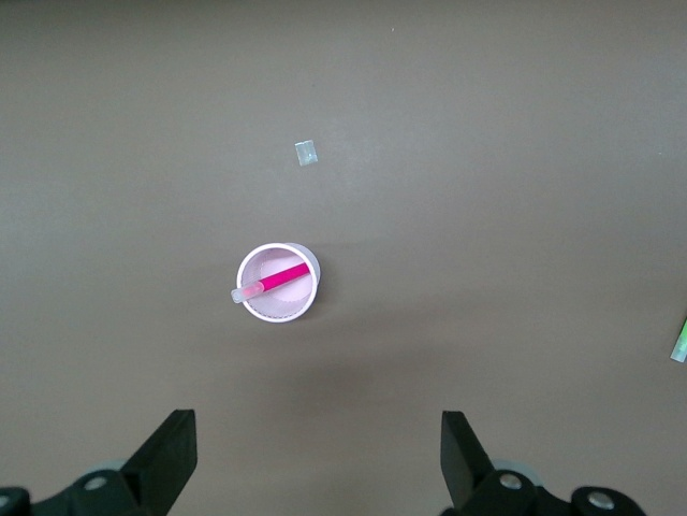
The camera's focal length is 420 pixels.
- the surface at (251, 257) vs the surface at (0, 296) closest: the surface at (251, 257)
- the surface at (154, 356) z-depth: 22.3 inches
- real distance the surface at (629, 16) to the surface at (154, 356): 29.7 inches
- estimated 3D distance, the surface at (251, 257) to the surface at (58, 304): 11.9 inches
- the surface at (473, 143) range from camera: 21.1 inches
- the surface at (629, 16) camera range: 20.3 inches
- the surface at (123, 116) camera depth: 20.9 inches
